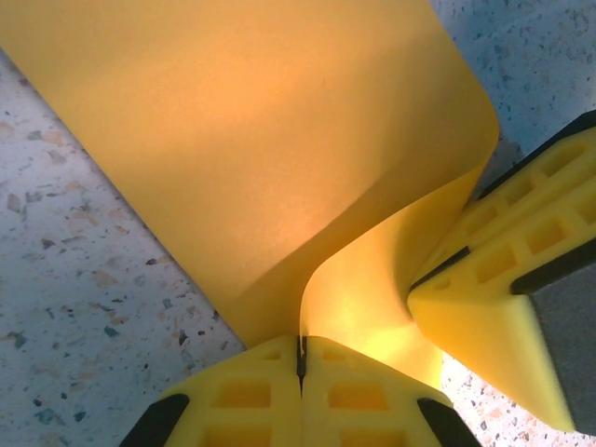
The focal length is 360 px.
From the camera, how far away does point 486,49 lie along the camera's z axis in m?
0.11

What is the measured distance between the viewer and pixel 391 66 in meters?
0.10

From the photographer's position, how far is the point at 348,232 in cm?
9.9

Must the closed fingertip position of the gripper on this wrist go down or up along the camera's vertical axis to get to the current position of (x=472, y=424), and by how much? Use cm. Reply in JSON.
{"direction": "down", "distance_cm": 3.4}

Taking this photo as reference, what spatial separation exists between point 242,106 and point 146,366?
0.07 m

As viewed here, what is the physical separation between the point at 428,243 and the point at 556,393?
0.155 ft

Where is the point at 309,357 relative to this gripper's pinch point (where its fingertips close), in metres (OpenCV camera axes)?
(0.001, -0.006, -0.016)

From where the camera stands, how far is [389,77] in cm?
10.1

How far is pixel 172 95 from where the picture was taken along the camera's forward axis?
0.08 meters

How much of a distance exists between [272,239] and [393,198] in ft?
0.12

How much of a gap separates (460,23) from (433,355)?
0.332ft

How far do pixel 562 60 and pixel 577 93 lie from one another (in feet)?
0.04

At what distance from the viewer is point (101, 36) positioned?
0.243 feet

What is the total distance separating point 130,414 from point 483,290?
8.3 cm

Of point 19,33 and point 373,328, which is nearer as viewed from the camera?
point 19,33

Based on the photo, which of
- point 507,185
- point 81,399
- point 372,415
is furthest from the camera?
point 507,185

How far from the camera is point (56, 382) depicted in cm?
7.6

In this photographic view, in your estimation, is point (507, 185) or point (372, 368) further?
point (507, 185)

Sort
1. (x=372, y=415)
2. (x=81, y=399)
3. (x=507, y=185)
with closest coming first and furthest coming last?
(x=372, y=415)
(x=81, y=399)
(x=507, y=185)

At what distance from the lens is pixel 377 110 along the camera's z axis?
100 millimetres

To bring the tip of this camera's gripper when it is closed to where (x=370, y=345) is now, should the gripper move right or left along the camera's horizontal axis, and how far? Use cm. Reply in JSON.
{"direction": "right", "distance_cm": 1.9}

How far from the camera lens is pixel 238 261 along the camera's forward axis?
3.48 inches

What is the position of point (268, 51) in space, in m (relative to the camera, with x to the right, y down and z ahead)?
(-0.007, -0.042, 0.088)

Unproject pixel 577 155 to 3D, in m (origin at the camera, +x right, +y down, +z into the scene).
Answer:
(0.066, -0.016, 0.085)

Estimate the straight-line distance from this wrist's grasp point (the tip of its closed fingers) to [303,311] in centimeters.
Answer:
1.1

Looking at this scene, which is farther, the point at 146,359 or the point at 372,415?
the point at 146,359

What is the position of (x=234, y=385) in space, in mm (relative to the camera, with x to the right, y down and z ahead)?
(-12, 31, 69)
